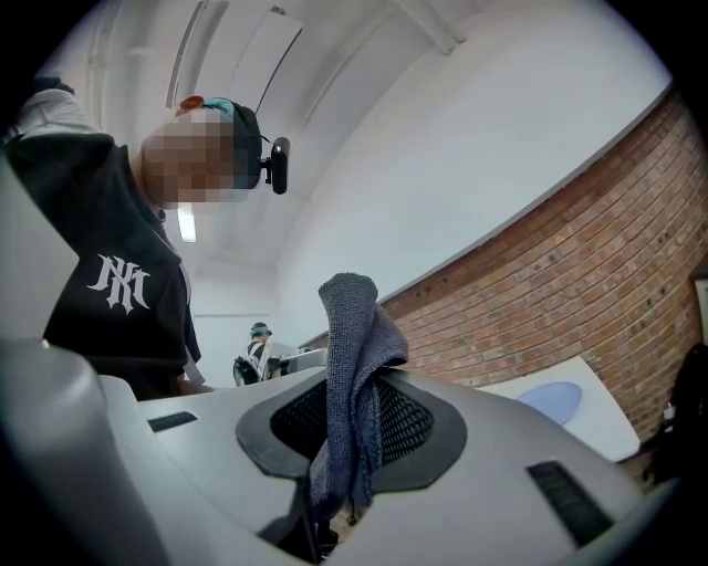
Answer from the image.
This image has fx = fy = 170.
how far away is point 394,321 from the camera in this shot
=> 1.14 m
Find the depth of point 299,385.
=> 0.07 m
From the camera, how far is point 312,276?
=> 1.77 m
